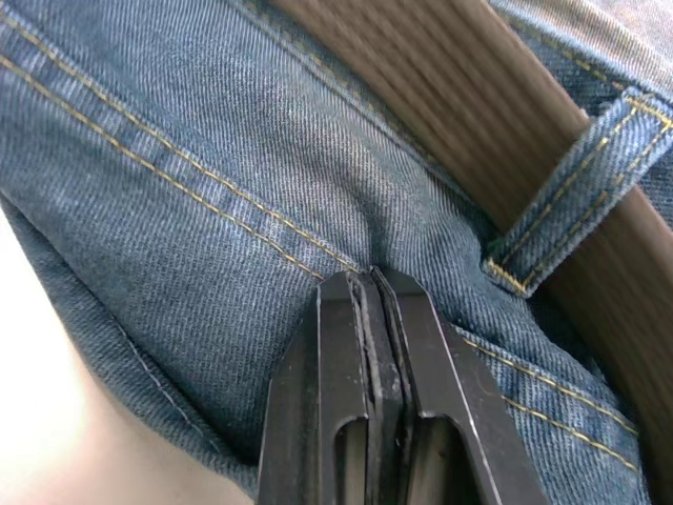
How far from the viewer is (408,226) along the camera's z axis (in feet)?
0.318

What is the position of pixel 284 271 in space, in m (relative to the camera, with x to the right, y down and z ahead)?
(-0.011, 0.005, 0.091)

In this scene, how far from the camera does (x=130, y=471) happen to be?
8.2 cm

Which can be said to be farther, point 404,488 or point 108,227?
point 108,227

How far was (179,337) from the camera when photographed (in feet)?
0.280

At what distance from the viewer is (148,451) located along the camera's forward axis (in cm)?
8.3

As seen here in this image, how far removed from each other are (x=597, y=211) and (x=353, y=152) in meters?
0.054

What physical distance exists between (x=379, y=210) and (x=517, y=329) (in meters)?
0.041

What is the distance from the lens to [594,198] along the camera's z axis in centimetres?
8.0

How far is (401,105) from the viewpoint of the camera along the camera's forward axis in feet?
0.333

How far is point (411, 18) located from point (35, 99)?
8.2 cm

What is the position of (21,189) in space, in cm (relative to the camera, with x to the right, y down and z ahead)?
(-6.4, -1.2, 8.2)

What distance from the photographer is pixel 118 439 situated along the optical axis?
82 mm

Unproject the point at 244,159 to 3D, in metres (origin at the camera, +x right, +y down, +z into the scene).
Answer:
(-0.021, -0.020, 0.094)

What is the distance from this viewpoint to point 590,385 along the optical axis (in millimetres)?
86

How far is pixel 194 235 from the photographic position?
8.6cm

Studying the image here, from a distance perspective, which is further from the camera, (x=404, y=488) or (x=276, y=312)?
(x=276, y=312)

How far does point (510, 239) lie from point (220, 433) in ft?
0.252

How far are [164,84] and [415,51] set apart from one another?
2.32 inches

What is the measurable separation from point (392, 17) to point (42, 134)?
0.262 ft

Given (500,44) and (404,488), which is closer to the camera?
(404,488)
